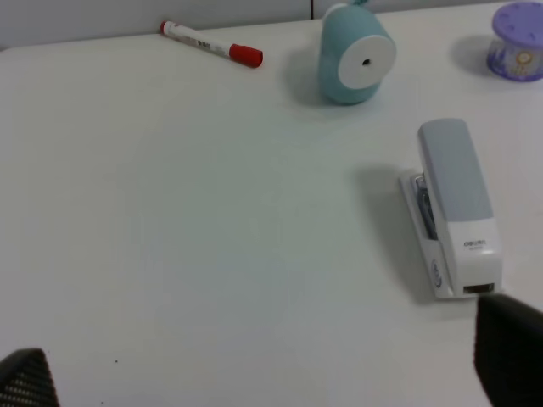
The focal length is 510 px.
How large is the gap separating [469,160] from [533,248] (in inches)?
3.73

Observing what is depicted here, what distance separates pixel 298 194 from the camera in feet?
1.54

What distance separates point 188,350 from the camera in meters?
0.38

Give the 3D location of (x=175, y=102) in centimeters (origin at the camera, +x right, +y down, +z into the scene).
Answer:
(-10.5, -10.9, 57.0)

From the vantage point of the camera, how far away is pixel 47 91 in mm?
599

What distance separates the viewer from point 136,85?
59.5 cm

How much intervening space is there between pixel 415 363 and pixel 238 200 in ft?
0.67

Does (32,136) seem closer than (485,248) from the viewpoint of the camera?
No

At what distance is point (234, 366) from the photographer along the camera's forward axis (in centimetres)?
36.7

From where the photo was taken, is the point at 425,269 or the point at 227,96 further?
the point at 227,96

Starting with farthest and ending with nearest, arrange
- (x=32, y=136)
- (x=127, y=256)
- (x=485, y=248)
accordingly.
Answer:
(x=32, y=136) → (x=127, y=256) → (x=485, y=248)

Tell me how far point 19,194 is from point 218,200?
192 millimetres

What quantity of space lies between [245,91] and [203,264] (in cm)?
23.1

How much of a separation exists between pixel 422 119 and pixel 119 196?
1.003 feet

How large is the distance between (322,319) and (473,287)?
111 mm

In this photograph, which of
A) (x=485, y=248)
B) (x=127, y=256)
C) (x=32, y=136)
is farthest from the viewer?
(x=32, y=136)

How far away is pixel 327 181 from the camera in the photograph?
0.48 metres

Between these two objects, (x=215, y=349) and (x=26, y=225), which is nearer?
(x=215, y=349)

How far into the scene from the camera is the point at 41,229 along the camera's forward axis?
0.47 m

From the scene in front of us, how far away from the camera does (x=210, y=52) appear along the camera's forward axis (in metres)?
0.62

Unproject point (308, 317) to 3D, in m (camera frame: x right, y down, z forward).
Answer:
(0.028, 0.087, 0.387)

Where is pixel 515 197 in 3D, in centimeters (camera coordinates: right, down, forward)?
(21.0, -0.3, 44.7)

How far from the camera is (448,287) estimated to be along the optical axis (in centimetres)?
37.9
